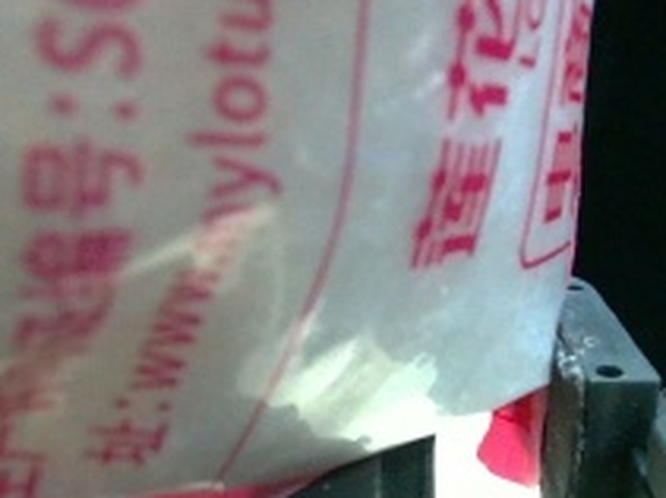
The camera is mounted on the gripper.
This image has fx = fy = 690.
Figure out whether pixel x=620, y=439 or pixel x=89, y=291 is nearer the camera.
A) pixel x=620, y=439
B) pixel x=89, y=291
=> B)
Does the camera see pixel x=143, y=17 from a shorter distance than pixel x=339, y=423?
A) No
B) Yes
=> B)
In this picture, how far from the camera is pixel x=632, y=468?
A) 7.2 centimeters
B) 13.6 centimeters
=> A)
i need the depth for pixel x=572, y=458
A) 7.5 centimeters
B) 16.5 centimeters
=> A)
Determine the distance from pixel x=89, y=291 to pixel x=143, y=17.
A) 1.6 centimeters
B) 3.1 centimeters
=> A)
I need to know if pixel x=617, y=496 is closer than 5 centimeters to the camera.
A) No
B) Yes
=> A)
